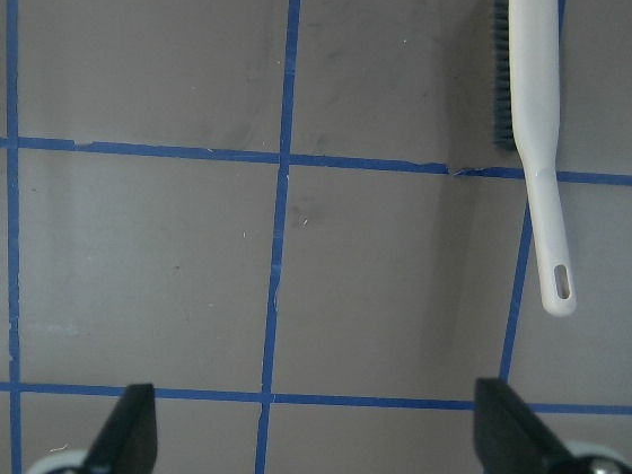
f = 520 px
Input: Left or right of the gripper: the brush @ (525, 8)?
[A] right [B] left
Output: A
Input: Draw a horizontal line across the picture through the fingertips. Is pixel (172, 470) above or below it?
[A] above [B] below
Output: B
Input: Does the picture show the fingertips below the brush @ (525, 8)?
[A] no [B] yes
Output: B
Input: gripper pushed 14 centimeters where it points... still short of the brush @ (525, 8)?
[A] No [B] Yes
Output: B
